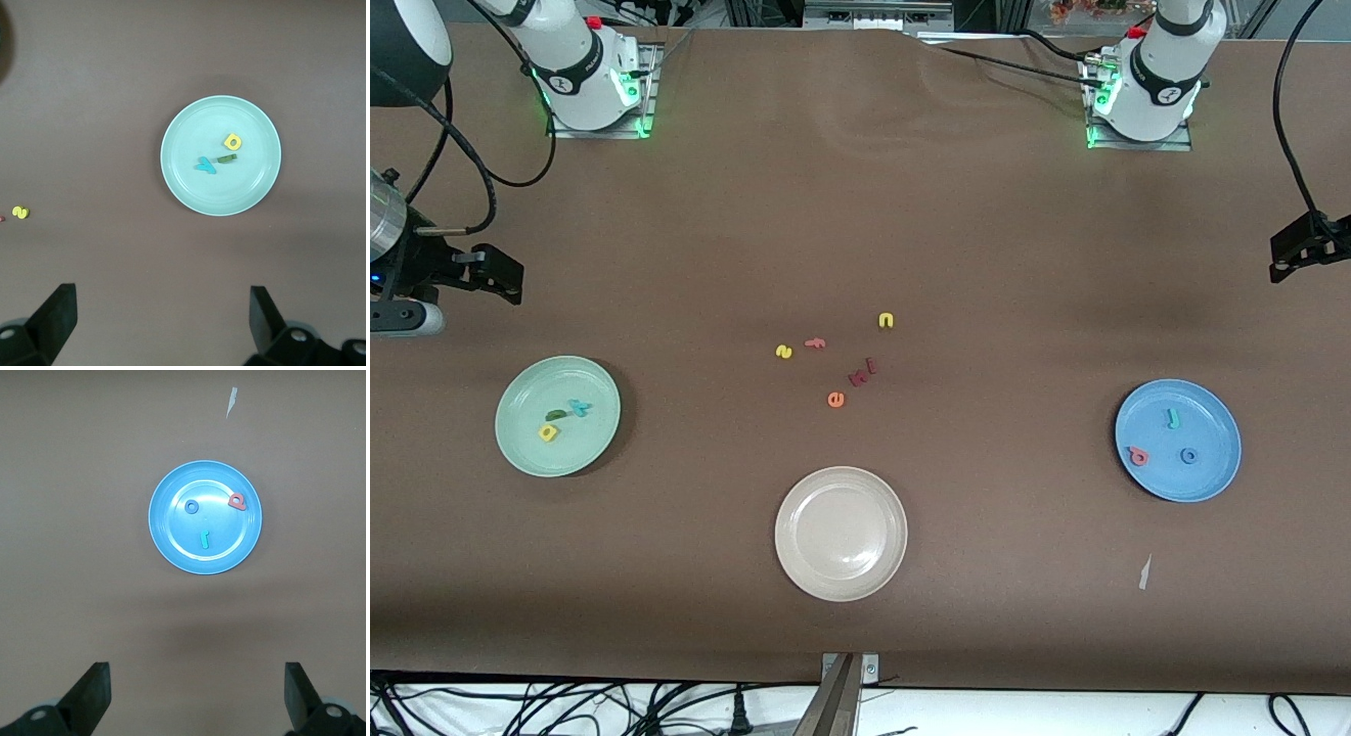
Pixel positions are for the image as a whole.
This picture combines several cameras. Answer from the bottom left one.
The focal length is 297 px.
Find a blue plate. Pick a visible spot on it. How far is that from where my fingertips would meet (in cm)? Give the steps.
Where the fingertips would meet: pixel (198, 668), depth ≈ 16.4 cm
Blue plate: pixel (174, 535), depth ≈ 53.1 cm
Forward = object depth - fingertip depth = 53.1 - 16.4 = 36.7 cm
Right of the fingertips ≈ -6.7 cm
Down from the fingertips ≈ -10.0 cm
Total distance = √(forward² + right² + down²) = √(36.7² + (-6.7)² + (-10.0)²) = 38.6 cm
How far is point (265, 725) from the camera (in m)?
0.58
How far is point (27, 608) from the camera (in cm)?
55.1
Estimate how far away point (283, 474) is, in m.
0.53
